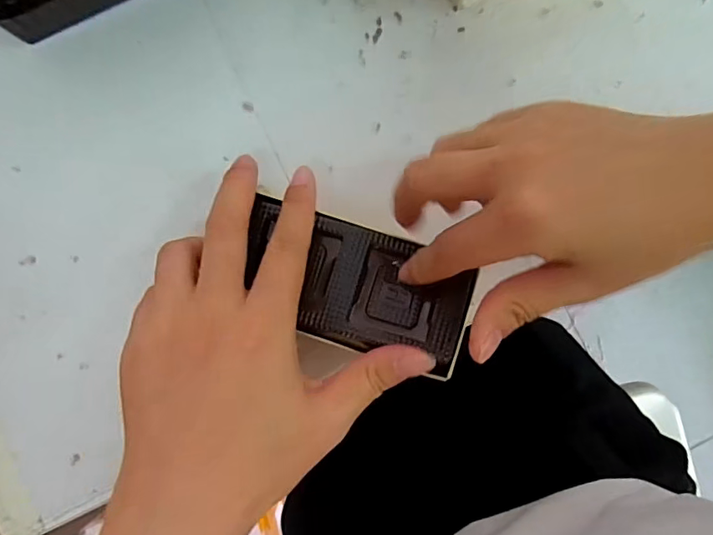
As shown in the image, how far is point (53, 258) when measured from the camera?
27.2 cm

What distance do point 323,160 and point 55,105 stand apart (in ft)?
0.463

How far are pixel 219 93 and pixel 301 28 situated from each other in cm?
5.7

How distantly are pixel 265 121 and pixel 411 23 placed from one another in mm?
97

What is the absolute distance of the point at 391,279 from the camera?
233 millimetres

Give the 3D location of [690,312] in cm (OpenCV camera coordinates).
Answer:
(62.6, 8.4, 90.3)

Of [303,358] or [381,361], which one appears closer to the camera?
[381,361]

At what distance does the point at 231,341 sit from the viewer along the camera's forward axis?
201mm

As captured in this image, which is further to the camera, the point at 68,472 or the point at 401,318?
the point at 68,472

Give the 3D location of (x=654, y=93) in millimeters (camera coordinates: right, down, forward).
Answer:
(167, -98, 272)

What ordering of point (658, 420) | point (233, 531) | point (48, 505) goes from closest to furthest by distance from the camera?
point (233, 531), point (48, 505), point (658, 420)

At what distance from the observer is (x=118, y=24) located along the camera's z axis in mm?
282

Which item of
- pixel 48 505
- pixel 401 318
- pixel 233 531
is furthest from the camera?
pixel 48 505

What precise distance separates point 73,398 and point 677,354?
3.259ft

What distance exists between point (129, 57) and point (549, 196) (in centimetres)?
23.2

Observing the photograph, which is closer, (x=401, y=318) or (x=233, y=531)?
(x=233, y=531)

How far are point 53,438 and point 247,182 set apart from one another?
0.518 feet

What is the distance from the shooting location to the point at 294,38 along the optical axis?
0.924 ft

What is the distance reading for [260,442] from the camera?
7.69 inches

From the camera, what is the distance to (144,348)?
0.208m

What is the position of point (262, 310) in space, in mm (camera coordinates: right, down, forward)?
(-37, 17, 207)

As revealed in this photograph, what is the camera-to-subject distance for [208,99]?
0.277 meters

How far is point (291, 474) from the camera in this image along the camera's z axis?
0.197 meters
